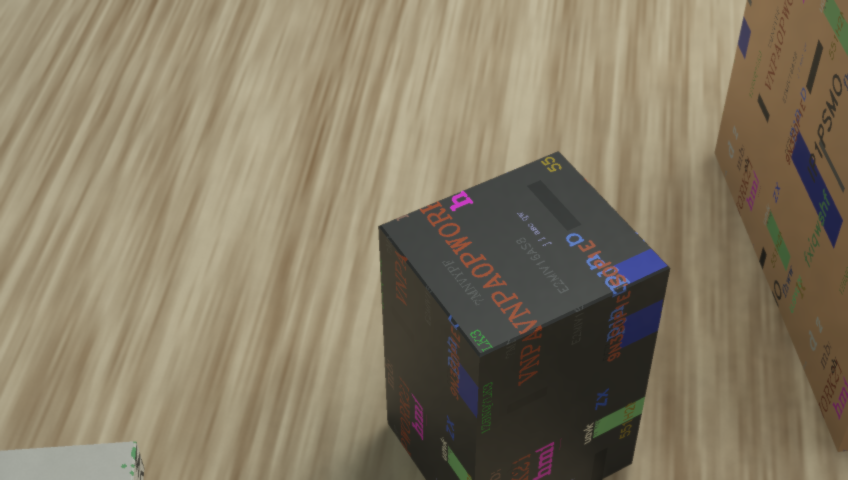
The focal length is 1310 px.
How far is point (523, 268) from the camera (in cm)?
43.6
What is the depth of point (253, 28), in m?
0.718
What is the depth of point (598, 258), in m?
0.439
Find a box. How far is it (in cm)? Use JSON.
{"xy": [519, 329], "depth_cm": 41.8}
